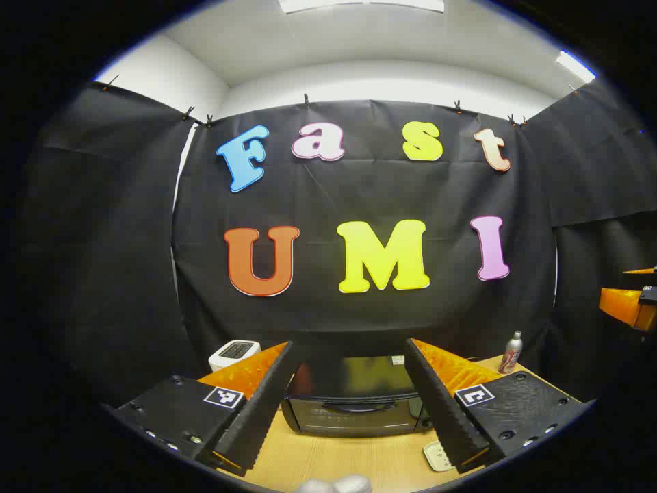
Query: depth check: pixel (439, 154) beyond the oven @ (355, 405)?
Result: yep
